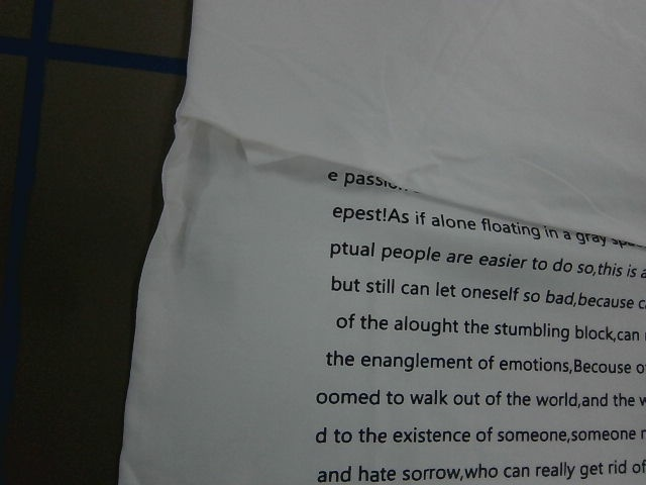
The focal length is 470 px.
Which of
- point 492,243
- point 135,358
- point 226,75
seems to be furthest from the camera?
point 492,243

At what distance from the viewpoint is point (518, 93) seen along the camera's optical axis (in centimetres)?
31.7

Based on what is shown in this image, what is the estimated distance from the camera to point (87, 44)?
26.7cm

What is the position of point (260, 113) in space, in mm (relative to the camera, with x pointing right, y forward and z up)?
(-37, 281, 79)

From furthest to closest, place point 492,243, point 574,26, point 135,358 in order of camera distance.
point 574,26, point 492,243, point 135,358

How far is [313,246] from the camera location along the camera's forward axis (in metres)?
0.280

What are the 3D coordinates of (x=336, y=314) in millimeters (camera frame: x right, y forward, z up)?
(8, 278, -41)

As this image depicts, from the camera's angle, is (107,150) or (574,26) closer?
(107,150)

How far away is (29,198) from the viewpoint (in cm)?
25.7

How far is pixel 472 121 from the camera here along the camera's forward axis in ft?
1.007

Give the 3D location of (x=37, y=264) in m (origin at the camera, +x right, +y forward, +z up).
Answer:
(-0.156, 0.255, -0.010)

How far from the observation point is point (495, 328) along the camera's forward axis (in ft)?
0.977

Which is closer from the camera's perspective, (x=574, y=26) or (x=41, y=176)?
(x=41, y=176)

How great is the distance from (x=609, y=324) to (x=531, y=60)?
18.7 centimetres

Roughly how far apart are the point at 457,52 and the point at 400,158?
0.085 m

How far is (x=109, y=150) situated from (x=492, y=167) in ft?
0.773

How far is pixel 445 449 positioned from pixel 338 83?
23.4 centimetres

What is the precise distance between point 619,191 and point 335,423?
0.249 meters

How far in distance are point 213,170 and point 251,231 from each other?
4.2 centimetres

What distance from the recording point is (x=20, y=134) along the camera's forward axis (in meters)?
0.258

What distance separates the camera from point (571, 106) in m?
0.324

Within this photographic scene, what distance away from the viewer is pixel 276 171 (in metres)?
0.280

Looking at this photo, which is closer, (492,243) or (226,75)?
(226,75)
